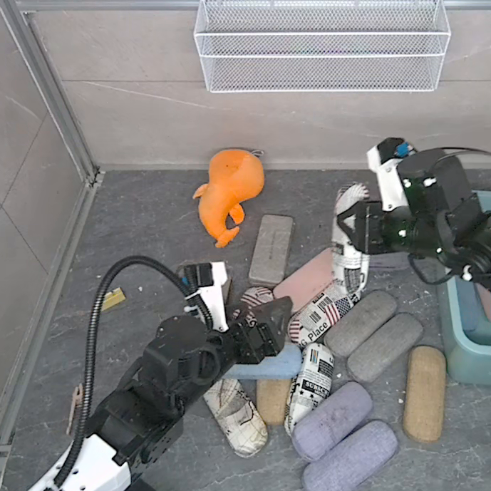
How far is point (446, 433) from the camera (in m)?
0.845
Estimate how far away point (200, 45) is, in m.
0.894
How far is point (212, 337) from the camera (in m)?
0.663
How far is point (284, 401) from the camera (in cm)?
84.6
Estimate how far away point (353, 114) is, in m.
1.163
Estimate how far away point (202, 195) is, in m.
1.125
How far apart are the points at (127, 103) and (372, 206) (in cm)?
71.7
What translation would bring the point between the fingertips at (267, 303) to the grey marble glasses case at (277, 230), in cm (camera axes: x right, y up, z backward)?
-0.8, 9.7, -31.7
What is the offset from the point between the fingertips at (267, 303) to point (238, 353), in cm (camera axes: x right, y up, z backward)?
-3.0, -4.9, 9.2
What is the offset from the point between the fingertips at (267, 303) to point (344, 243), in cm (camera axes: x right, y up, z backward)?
11.1, 9.1, 3.8
